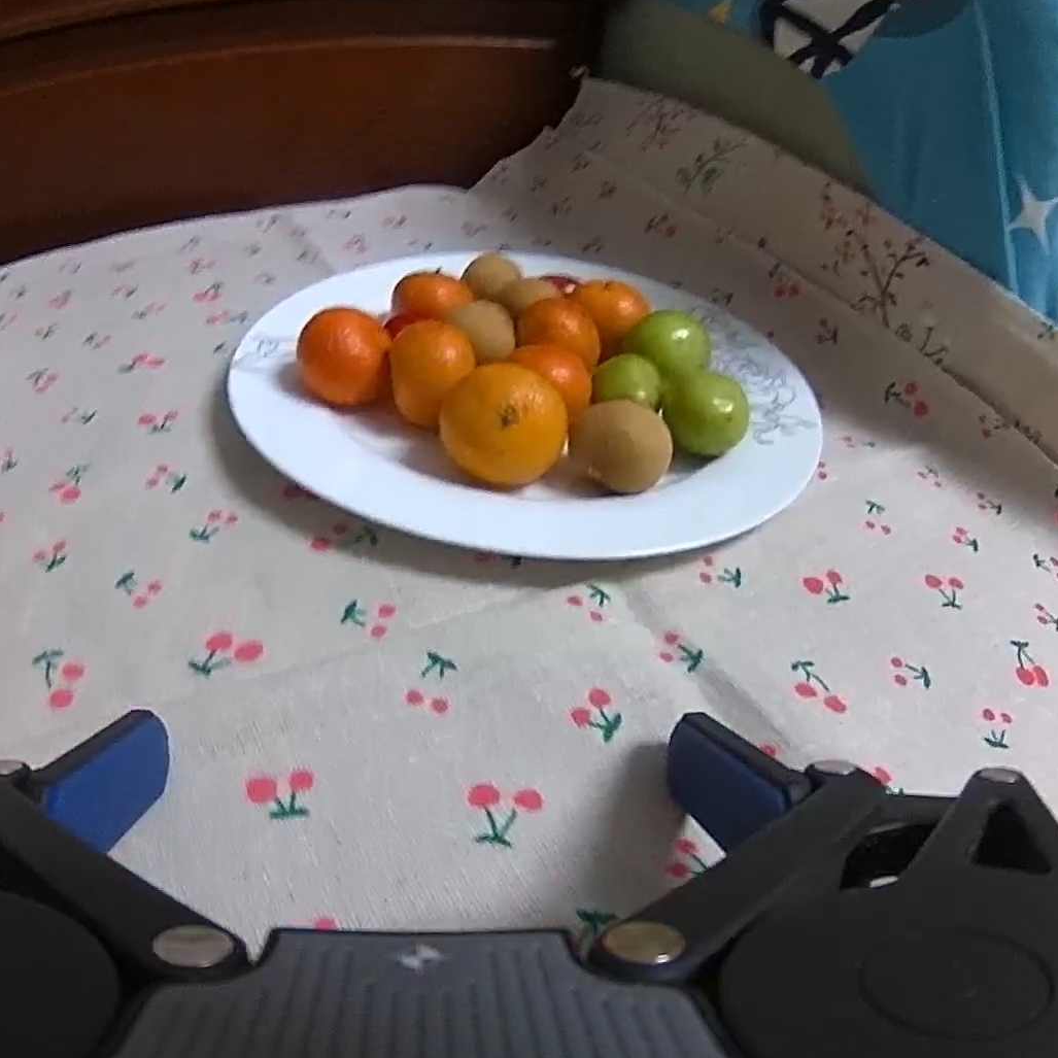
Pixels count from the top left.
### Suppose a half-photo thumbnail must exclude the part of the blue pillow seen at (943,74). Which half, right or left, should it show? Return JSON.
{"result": "left"}

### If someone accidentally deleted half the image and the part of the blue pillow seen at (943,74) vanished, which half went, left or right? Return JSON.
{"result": "right"}

